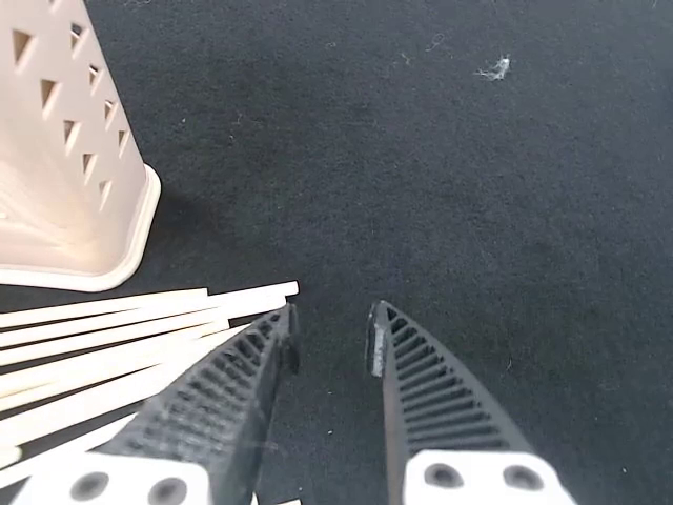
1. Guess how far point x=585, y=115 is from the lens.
around 10.7 inches
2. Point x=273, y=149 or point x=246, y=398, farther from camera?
point x=273, y=149
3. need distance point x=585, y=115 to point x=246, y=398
around 10.3 inches
